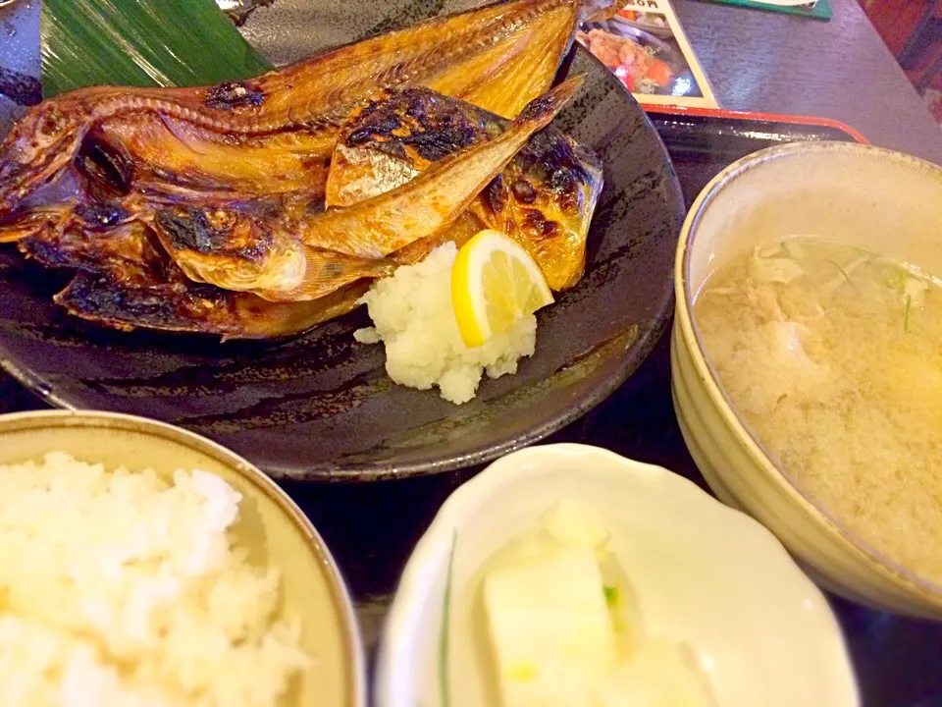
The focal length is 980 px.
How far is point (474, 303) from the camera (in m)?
0.32
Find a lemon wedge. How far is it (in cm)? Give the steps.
Location: (495, 286)
Edges: (472, 347), (511, 239)
Size in pixels = √((511 − 472)² + (347 − 239)²) = 115 px
Physical size ≈ 3.8 cm
Distance = focal length × physical size / size in pixels = 980 × 3.8 / 115 = 32.4 cm
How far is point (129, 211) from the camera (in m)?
0.31
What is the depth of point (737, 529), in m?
0.24
